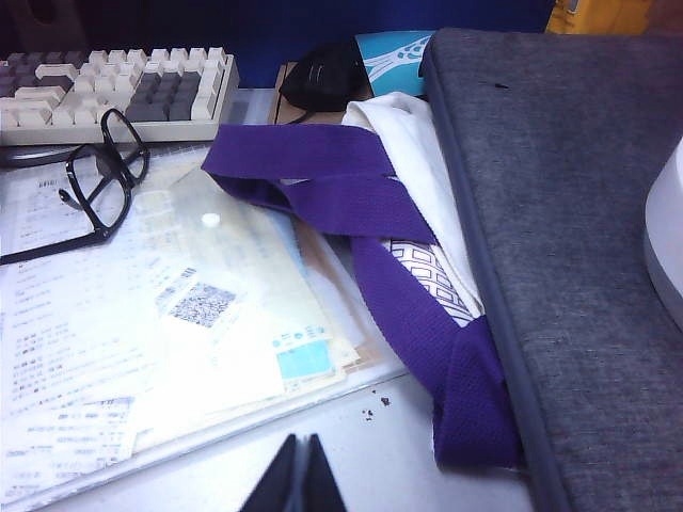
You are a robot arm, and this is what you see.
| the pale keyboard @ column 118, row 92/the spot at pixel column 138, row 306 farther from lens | pale keyboard @ column 118, row 92 |
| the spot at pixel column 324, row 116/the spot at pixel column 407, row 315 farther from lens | spot at pixel column 324, row 116 |
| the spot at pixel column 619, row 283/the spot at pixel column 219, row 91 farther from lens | spot at pixel column 219, row 91 |
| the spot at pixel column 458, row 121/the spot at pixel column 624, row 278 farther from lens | spot at pixel column 458, row 121 |
